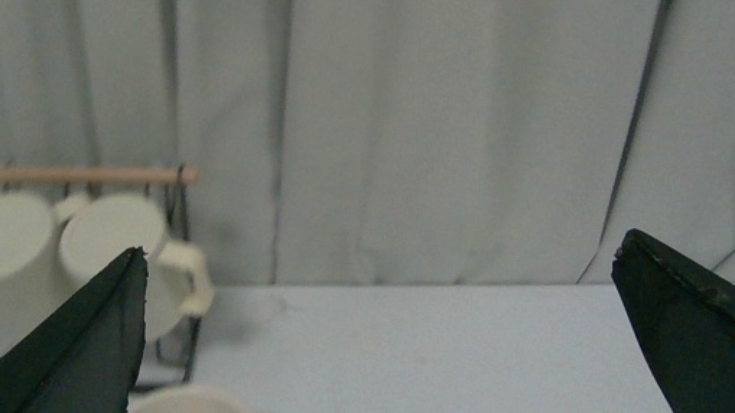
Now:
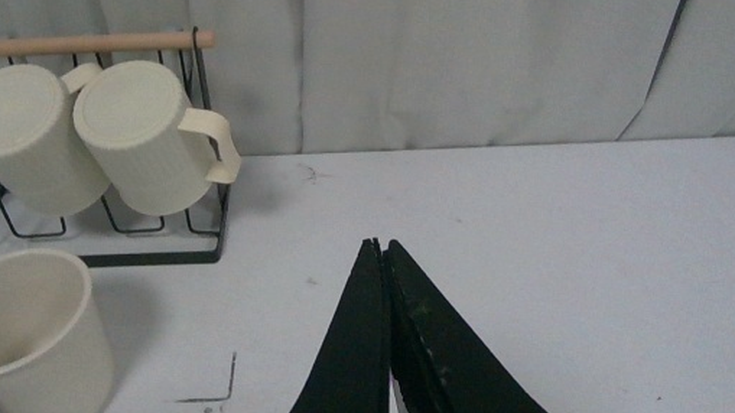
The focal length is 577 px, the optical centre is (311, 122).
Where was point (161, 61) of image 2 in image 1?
[147, 194]
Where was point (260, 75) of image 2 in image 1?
[238, 209]
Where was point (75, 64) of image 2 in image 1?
[67, 193]
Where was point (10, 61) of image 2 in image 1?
[6, 187]
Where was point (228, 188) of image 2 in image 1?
[200, 319]
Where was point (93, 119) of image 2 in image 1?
[77, 249]
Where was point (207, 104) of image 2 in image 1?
[187, 236]
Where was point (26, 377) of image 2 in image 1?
out of view
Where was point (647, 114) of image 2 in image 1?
[603, 260]
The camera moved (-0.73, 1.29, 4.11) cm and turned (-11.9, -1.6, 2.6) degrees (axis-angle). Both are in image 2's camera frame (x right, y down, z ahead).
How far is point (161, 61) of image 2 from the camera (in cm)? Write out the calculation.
Same point in image 1: (147, 194)
Lens distortion: small
With the camera's turn undone = (147, 194) rotated by (11.9, 1.6, -2.6) degrees = (166, 81)
Shift in y = 81 − 61 = 20 px
Pixels from centre = 81 − 122 = -41 px
Depth = (focal length × move down − pixels from centre × move ahead) ÷ shift = (577 × 1.29 − (-41) × 4.11) ÷ 20 = (744.33 − (-168.51)) ÷ 20 = 912.84 ÷ 20 = 45.6 cm
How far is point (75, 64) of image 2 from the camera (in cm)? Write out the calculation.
Same point in image 1: (67, 193)
Lens distortion: small
With the camera's turn undone = (67, 193) rotated by (11.9, 1.6, -2.6) degrees = (88, 83)
Shift in y = 83 − 64 = 19 px
Pixels from centre = 83 − 122 = -39 px
Depth = (focal length × move down − pixels from centre × move ahead) ÷ shift = (577 × 1.29 − (-39) × 4.11) ÷ 19 = (744.33 − (-160.29)) ÷ 19 = 904.62 ÷ 19 = 47.6 cm
